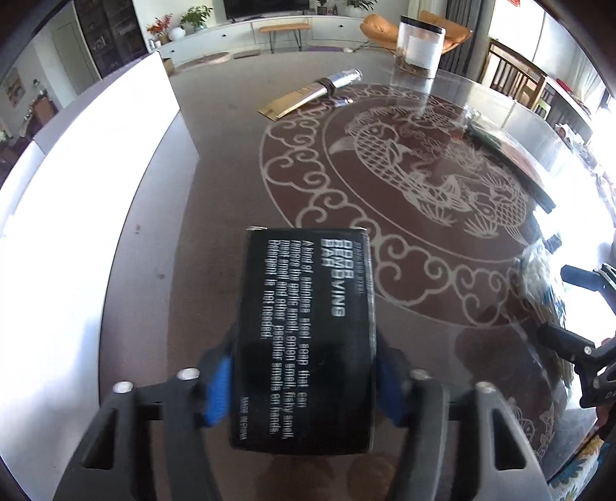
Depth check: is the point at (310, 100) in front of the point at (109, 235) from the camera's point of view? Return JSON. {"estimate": false}
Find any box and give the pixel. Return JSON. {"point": [305, 339]}
